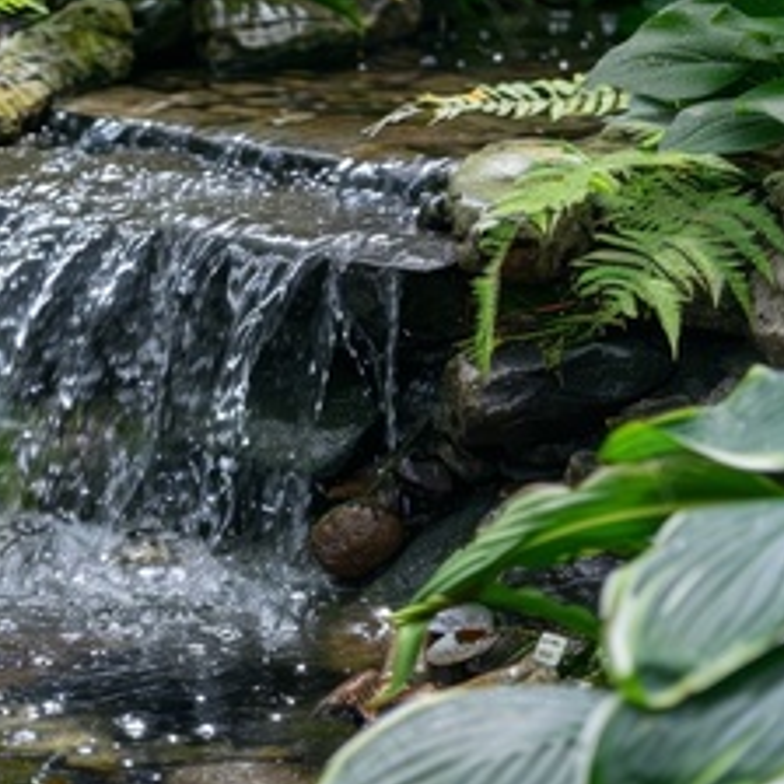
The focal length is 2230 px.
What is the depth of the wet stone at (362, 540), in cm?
460.9
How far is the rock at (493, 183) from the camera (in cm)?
444.1
